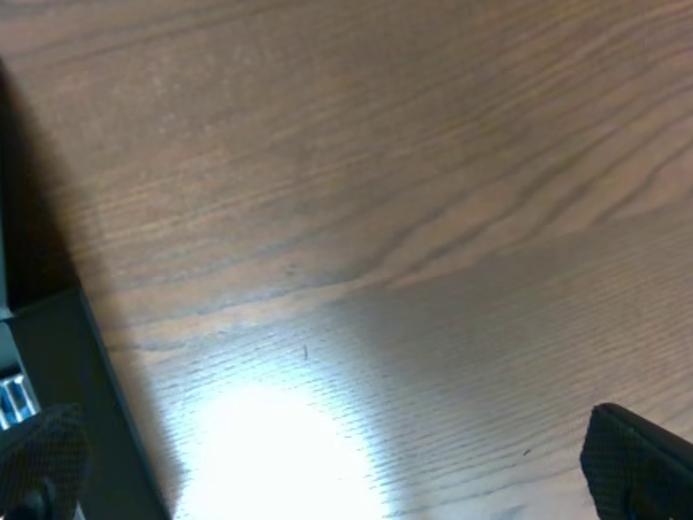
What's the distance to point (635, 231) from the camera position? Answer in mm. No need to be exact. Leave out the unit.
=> 354
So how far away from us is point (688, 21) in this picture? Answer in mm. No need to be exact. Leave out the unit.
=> 335
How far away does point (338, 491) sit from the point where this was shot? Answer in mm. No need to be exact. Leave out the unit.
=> 370
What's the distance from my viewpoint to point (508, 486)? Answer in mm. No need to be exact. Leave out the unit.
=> 377
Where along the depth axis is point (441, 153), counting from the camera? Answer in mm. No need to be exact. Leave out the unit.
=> 339
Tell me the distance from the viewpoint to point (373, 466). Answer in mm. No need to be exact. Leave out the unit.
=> 369
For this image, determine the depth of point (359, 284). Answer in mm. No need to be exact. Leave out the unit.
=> 349
